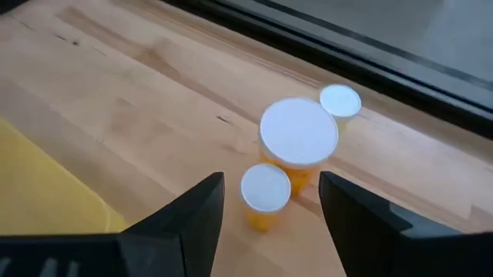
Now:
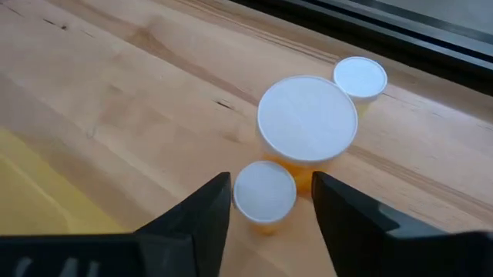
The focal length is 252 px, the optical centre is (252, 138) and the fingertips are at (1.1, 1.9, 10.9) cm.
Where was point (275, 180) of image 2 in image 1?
[274, 180]
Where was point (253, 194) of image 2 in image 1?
[256, 191]
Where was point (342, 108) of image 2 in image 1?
[327, 124]
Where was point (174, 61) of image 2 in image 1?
[180, 79]
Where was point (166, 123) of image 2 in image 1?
[171, 134]
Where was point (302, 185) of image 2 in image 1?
[296, 186]
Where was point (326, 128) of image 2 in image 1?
[314, 139]
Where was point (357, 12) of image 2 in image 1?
[337, 47]
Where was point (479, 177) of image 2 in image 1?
[435, 186]
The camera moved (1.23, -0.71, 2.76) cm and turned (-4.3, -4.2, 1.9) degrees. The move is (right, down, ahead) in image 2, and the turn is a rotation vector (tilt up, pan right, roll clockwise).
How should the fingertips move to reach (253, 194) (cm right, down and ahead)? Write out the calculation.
In image 1: (256, 191)
Lens distortion: small
Without the rotation = (256, 191) rotated by (4.3, 4.2, -1.9) degrees = (276, 171)
Shift in x = 276 - 253 = 23 px
Pixels from centre = 276 - 252 = 24 px
Depth = (focal length * move right - pixels from centre * move ahead) / shift = (252 * 1.23 - 24 * 2.76) / 23 = (309.96 - 66.24) / 23 = 243.72 / 23 = 10.6 cm
Right of the camera = (x - centre x) * depth / focal length = (253 - 252) * 10.6 / 252 = 0.0 cm
Down from the camera = (y - centre y) * depth / focal length = (194 - 138) * 10.6 / 252 = 2.4 cm
Offset = (right, down, depth) - fingertips = (0.0, 2.4, 10.6) - (1.1, 1.9, 10.9) = (-1.1, 0.5, -0.3) cm
Would closing now pinch that exact spot? yes
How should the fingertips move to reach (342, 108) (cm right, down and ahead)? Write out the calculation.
In image 1: (327, 124)
Lens distortion: small
Without the rotation = (327, 124) rotated by (4.3, 4.2, -1.9) degrees = (347, 101)
Shift in y = 101 - 108 = -7 px, too small to triangulate
Depth by eye: about 11.5 cm
Right of the camera = (x - centre x) * depth / focal length = (342 - 252) * 11.5 / 252 = 4.1 cm
Down from the camera = (y - centre y) * depth / focal length = (108 - 138) * 11.5 / 252 = -1.4 cm
Offset = (right, down, depth) - fingertips = (4.1, -1.4, 11.5) - (1.1, 1.9, 10.9) = (3.0, -3.3, 0.6) cm
Would closing now pinch that exact spot? no
